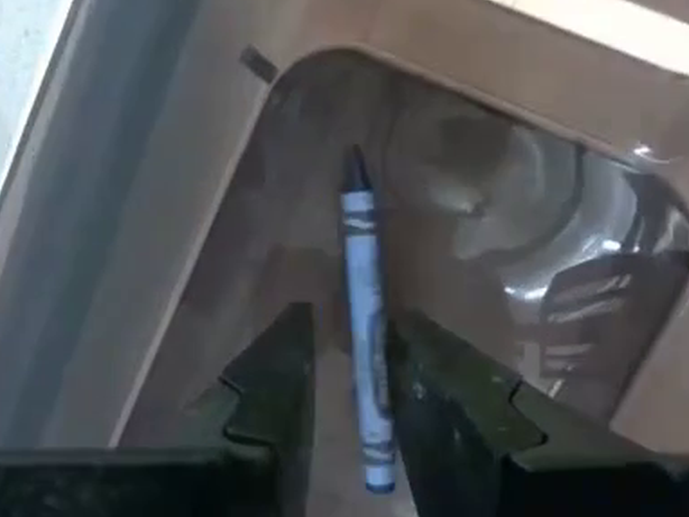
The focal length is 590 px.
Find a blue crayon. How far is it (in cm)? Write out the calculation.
Pixel: (361, 314)
Endpoints: (354, 148), (380, 493)
Apparent span = sqrt((380 - 354)^2 + (493 - 148)^2) = 346 px
Physical span: about 9.3 cm
Distance from the camera = focal length * physical span / apparent span = 590 * 9.3 / 346 = 15.9 cm
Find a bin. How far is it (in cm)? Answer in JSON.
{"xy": [168, 170], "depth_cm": 17.4}
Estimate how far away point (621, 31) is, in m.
0.149
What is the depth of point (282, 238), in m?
0.169
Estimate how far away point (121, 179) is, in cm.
17.7
